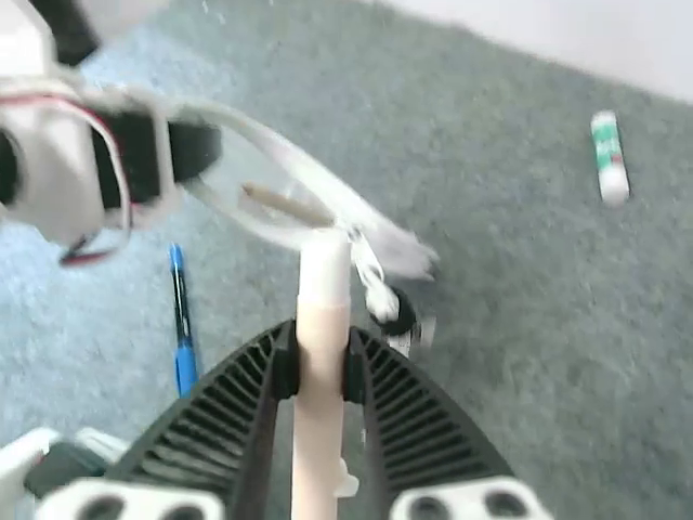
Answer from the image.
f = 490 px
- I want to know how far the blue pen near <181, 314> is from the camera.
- 430 mm.
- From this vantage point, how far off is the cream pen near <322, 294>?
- 125 mm.
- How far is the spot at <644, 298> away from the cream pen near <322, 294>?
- 350 mm.
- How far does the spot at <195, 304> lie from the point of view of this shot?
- 439 mm.
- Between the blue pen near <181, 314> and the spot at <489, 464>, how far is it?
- 388 mm.
